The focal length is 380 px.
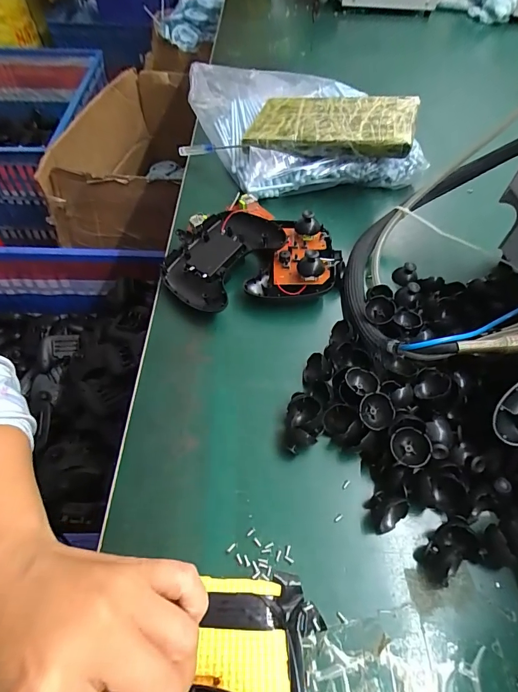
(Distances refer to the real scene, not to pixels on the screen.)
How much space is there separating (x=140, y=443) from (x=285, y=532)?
124mm

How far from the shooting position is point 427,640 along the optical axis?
0.233m

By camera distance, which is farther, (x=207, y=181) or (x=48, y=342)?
(x=48, y=342)

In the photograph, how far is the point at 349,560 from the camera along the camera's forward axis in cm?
25.4

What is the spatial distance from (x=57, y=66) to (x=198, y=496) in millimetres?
2351

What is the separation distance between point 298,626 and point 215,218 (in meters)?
0.370

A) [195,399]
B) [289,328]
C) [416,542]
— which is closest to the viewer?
[416,542]

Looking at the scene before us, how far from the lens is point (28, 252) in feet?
3.071

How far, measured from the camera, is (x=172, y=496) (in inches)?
10.58

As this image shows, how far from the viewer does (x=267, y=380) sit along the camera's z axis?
331mm

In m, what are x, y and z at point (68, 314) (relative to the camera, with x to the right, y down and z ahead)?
(-0.536, -0.087, 1.079)

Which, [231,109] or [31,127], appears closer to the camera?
[231,109]

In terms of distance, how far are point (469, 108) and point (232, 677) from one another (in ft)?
5.279

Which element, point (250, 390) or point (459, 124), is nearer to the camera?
point (250, 390)

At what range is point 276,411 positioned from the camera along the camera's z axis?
0.311 metres

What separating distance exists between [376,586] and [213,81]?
728mm

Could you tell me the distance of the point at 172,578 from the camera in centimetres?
18.4

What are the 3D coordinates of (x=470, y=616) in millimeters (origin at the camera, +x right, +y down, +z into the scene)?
(133, 170, 241)

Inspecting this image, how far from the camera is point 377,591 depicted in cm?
24.5

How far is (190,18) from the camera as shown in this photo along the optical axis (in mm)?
1574

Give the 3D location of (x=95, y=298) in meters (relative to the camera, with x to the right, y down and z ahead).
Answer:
(-0.435, -0.126, 1.021)

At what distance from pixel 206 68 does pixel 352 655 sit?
0.799 m

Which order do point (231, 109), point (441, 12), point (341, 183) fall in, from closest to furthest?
point (341, 183)
point (231, 109)
point (441, 12)
